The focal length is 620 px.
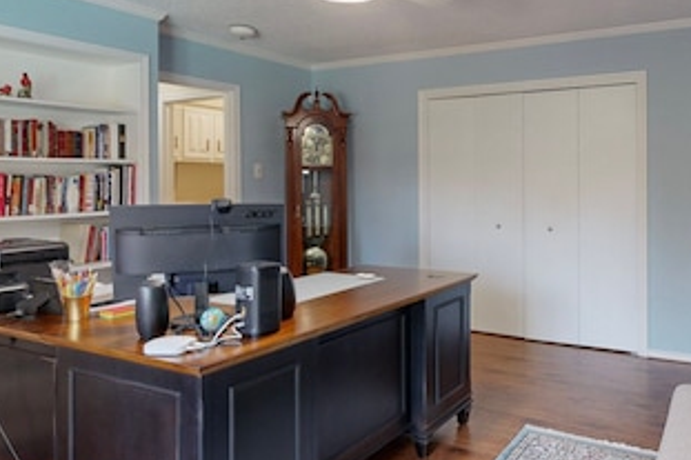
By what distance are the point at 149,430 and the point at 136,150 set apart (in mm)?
2441

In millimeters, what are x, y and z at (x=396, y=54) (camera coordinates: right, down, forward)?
(436, -1517, 5157)

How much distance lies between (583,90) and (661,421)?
7.76ft

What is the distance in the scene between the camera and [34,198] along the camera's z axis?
3.43m

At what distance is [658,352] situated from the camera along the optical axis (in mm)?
4362

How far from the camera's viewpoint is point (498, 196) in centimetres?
490

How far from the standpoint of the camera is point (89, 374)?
1897mm

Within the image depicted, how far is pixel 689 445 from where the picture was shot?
76.7 inches

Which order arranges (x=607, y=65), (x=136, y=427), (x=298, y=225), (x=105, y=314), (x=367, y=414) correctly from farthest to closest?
(x=298, y=225)
(x=607, y=65)
(x=367, y=414)
(x=105, y=314)
(x=136, y=427)

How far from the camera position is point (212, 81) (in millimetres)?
4621

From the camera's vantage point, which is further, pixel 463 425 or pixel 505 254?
pixel 505 254

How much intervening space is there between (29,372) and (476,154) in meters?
3.69

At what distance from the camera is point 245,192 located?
4.99m

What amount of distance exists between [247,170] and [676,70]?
324 cm

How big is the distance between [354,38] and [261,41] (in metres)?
0.72

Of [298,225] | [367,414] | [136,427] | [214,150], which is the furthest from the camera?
[214,150]

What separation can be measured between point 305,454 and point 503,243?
322 cm

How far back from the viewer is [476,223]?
502 centimetres

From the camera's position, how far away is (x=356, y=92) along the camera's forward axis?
5.48m

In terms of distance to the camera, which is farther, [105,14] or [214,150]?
[214,150]

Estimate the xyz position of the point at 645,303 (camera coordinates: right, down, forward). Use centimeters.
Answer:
(211, 50, 438)

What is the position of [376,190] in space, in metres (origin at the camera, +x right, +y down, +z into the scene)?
(0.28, -0.38, 5.50)

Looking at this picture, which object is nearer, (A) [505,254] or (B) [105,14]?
(B) [105,14]
